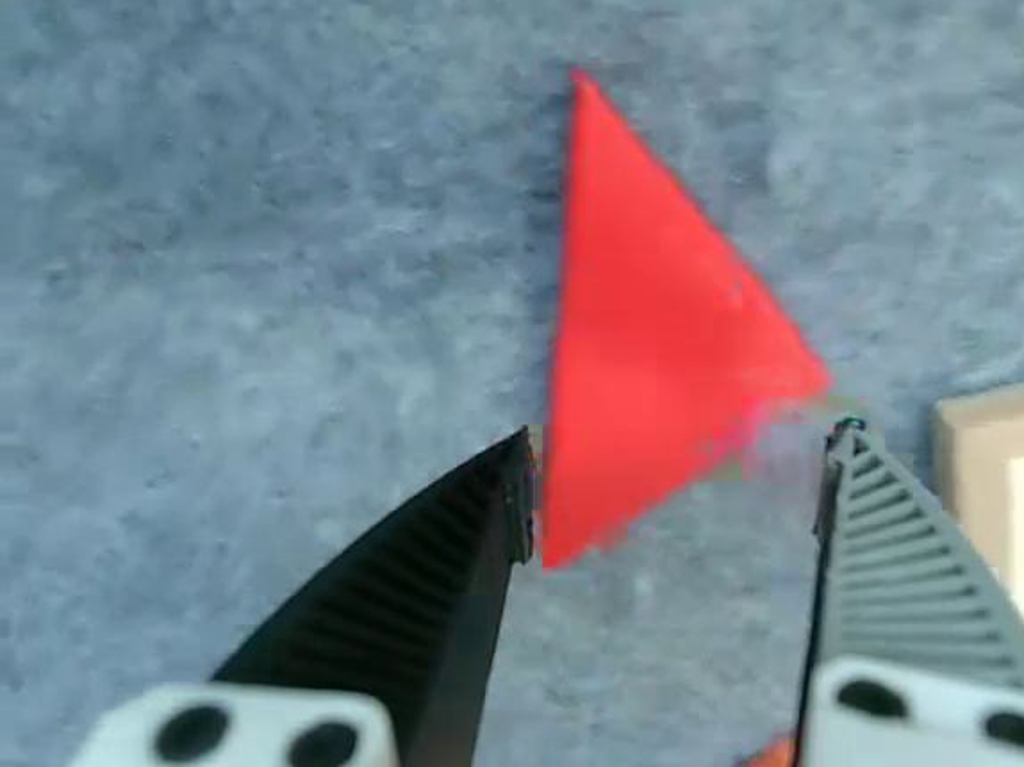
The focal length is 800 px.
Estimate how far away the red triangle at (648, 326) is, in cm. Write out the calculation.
Physical size ≈ 4.3 cm
Opposite edges: (560, 319), (802, 339)
Size in the image = √((802 − 560)² + (339 − 319)²) = 243 px
Distance from the camera = focal length × physical size / size in the image = 800 × 4.3 / 243 = 14.2 cm
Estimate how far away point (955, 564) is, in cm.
9.3
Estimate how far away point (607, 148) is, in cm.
12.3
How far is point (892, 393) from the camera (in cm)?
14.9
